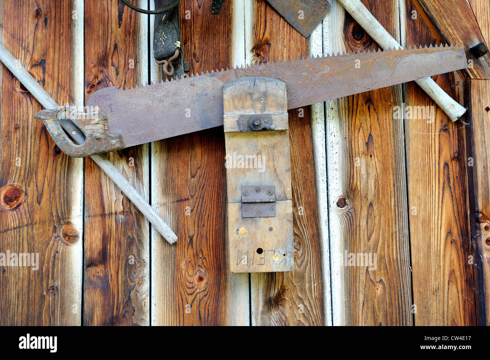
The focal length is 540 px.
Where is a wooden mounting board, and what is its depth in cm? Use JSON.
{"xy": [258, 171], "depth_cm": 120.1}
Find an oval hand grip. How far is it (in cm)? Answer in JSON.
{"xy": [88, 129], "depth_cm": 121.0}
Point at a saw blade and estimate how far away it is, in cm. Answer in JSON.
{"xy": [299, 81], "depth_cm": 122.9}
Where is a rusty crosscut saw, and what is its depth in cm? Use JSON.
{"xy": [244, 127], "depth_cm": 118.9}
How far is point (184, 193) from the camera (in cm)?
129.2
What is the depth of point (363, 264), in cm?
129.1
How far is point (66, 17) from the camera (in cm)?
131.8
